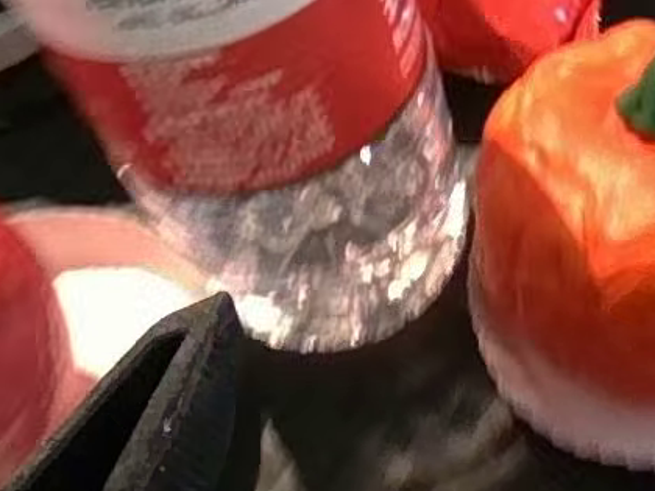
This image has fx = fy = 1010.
Input: Determine whether the glossy orange-red pepper @ (651, 212) is positioned farther from the camera than pixel (314, 448). Return a boolean.
Output: false
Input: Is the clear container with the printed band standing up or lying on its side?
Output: It is standing up, at a slight tilt in the view.
Input: When you look at this picture and think about how far things are from the camera, which would you say is nearer, pixel (8, 44) or pixel (448, 176)?
Output: pixel (448, 176)
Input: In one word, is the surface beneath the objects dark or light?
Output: Dark
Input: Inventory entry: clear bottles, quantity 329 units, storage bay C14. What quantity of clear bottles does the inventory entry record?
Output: 329 units
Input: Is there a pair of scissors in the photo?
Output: No, none is visible.
